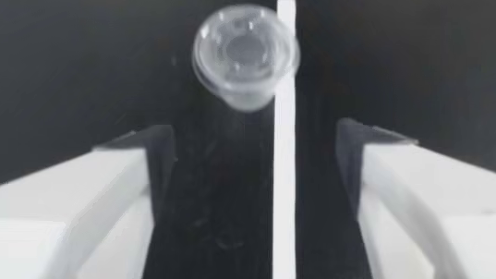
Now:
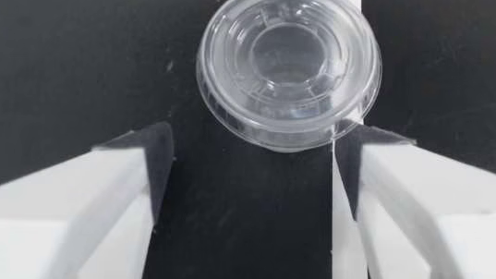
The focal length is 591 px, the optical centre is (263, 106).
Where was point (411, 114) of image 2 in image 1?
[323, 83]
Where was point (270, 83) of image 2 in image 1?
[237, 66]
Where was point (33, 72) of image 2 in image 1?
[90, 63]
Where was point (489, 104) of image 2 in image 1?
[370, 77]
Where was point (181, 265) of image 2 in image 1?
[186, 172]
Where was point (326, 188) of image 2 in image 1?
[271, 127]
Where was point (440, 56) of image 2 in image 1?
[342, 49]
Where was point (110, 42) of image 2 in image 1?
[137, 44]
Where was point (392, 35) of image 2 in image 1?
[313, 37]
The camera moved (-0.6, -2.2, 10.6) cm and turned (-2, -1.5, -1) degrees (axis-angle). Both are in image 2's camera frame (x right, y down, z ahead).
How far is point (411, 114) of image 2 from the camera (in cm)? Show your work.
Match in image 1: (323, 83)
Lens distortion: small
Without the rotation = (323, 83) rotated by (2, 1.5, 1) degrees = (339, 63)
Parallax in x = 339 - 411 = -72 px
Pixels from centre = 339 - 263 = 76 px
Depth = (focal length * move right - pixels from centre * move ahead) / parallax = (591 * (-0.6) - 76 * 10.6) / (-72) = (-354.6 - 805.6) / (-72) = -1160.2 / (-72) = 16.1 cm
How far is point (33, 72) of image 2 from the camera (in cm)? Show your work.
Match in image 1: (90, 63)
Lens distortion: small
Without the rotation = (90, 63) rotated by (2, 1.5, 1) degrees = (107, 40)
Parallax in x = 107 - 33 = 74 px
Pixels from centre = 107 - 263 = -156 px
Depth = (focal length * move right - pixels from centre * move ahead) / parallax = (591 * (-0.6) - (-156) * 10.6) / 74 = (-354.6 - (-1653.6)) / 74 = 1299 / 74 = 17.6 cm
